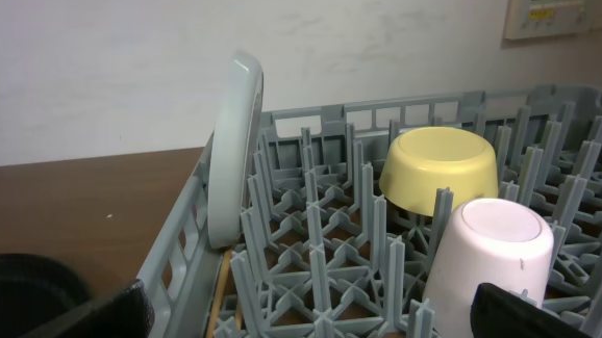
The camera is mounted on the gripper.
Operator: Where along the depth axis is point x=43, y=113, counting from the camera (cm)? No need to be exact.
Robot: Around 61 centimetres.
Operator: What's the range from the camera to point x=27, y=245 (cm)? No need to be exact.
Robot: It's roughly 43 centimetres from the lens.
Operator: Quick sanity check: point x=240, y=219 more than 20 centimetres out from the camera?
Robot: Yes
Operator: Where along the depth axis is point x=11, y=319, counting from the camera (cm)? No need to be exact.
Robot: That's 32 centimetres.
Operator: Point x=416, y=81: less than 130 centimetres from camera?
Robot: Yes
